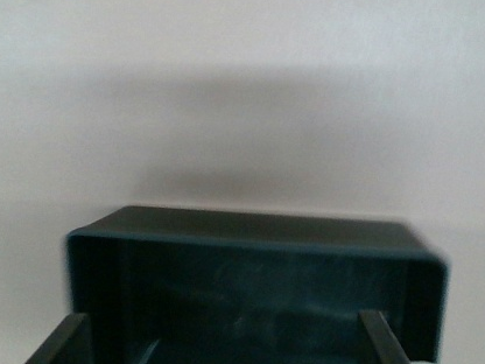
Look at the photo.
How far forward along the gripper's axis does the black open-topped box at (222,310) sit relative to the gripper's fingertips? Something like 311 mm.
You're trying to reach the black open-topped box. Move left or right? Looks like left.
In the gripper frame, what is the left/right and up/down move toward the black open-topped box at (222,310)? Move 22 mm left and 147 mm down.
